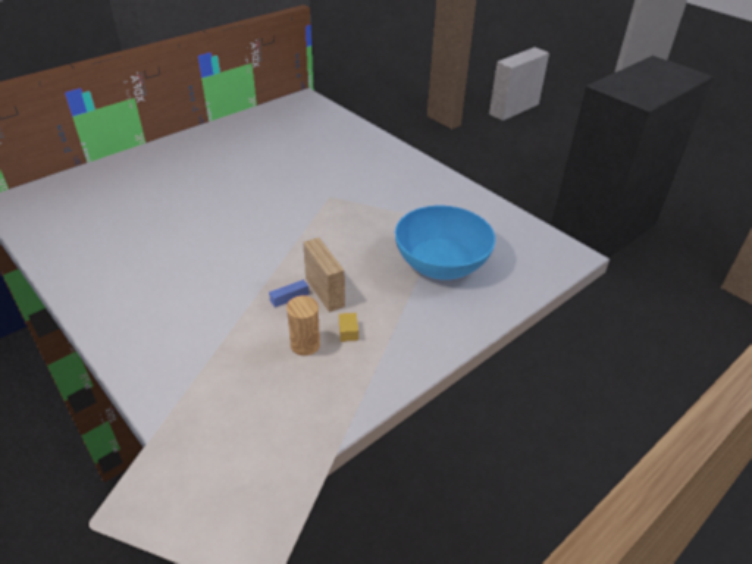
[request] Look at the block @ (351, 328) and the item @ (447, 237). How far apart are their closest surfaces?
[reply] about 11.7 cm
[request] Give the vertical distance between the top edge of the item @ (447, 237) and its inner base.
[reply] about 4.6 cm
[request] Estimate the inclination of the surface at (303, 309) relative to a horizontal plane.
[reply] about 1 degree
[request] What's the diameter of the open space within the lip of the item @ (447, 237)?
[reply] about 14.4 cm
